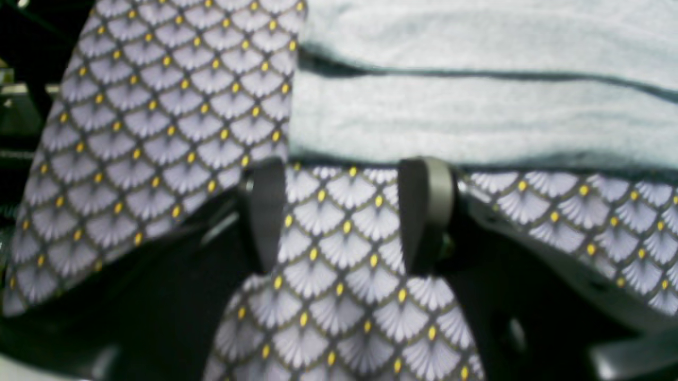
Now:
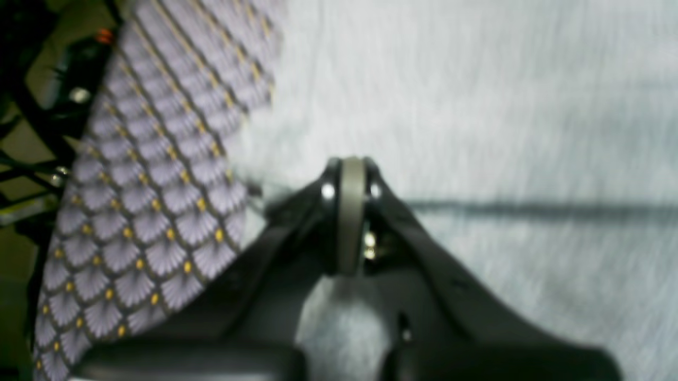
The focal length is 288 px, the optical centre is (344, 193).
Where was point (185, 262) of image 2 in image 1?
[231, 81]
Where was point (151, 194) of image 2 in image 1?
[188, 31]
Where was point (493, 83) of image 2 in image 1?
out of view
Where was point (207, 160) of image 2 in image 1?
[247, 12]
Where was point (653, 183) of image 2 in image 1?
[531, 49]
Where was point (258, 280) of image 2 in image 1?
on the gripper
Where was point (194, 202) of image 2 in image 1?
[236, 40]
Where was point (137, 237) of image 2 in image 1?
[176, 62]
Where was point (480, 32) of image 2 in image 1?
out of view
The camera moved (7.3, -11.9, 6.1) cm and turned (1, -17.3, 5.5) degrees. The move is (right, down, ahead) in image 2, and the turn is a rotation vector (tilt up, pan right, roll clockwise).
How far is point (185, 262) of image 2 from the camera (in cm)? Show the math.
Match in image 1: (231, 81)
Lens distortion: small
Corrected for the turn = (231, 81) rotated by (-1, 17.3, -5.5) degrees = (315, 101)
Disparity in y = 101 - 262 = -161 px
Pixels from centre = 101 - 193 = -92 px
Depth = (focal length * move down - pixels from centre * move ahead) / disparity = (288 * (-11.9) - (-92) * 6.1) / (-161) = (-3427.2 - (-561.2)) / (-161) = -2866 / (-161) = 17.8 cm
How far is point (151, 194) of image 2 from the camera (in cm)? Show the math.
Match in image 1: (188, 31)
Lens distortion: small
Corrected for the turn = (188, 31) rotated by (-1, 17.3, -5.5) degrees = (276, 65)
Disparity in y = 65 - 194 = -129 px
Pixels from centre = 65 - 193 = -128 px
Depth = (focal length * move down - pixels from centre * move ahead) / disparity = (288 * (-11.9) - (-128) * 6.1) / (-129) = (-3427.2 - (-780.8)) / (-129) = -2646.4 / (-129) = 20.5 cm
